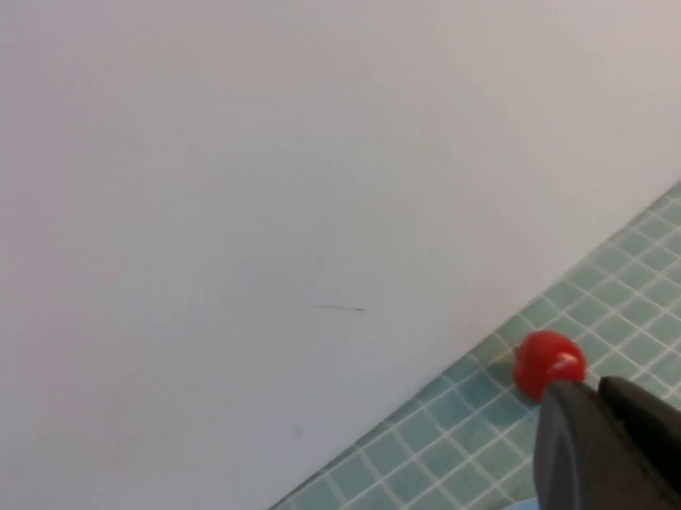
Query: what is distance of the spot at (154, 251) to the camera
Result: 43.4 cm.
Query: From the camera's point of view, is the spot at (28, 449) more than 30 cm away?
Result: Yes.
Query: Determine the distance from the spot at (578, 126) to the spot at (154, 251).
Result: 48.7 cm.
